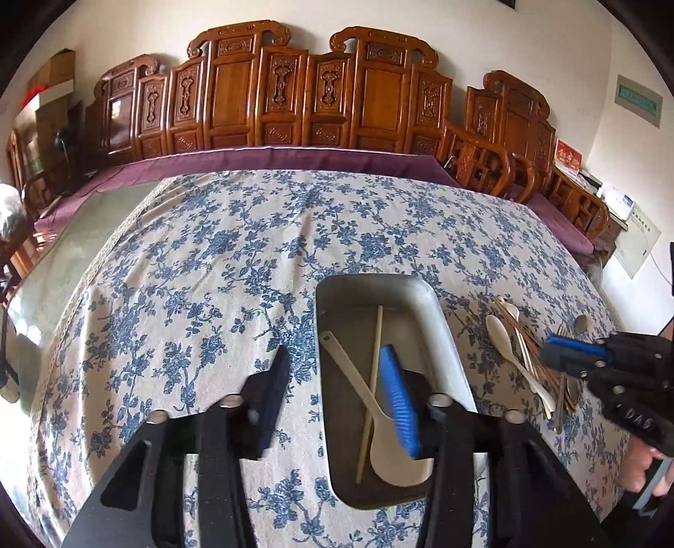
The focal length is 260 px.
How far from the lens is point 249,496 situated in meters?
0.149

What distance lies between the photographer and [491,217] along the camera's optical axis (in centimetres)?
52.0

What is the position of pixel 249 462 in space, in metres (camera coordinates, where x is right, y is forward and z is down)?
(-0.073, 0.172, 0.147)

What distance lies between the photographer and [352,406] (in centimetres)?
21.8

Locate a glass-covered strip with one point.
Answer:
(84, 236)

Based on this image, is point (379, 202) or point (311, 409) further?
point (379, 202)

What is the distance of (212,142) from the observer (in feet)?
3.296

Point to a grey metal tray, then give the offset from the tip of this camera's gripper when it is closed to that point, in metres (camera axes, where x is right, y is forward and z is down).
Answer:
(438, 312), offset (0.100, 0.109, -0.010)

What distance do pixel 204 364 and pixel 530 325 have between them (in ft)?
1.398

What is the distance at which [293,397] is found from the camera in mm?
220

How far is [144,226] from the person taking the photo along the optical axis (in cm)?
37.5

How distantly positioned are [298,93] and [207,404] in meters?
1.216

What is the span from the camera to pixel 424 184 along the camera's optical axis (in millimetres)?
584

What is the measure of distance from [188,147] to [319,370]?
1.321m

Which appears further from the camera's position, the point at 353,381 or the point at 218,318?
the point at 218,318

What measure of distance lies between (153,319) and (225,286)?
10.3 centimetres

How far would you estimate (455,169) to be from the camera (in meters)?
0.970

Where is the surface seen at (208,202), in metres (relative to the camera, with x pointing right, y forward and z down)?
(-0.247, 0.438, -0.164)

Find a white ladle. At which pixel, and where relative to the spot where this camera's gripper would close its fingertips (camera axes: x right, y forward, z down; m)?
[358, 388], offset (0.019, 0.084, 0.053)

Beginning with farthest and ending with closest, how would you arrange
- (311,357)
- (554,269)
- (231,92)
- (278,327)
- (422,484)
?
(231,92) > (554,269) > (278,327) > (311,357) > (422,484)
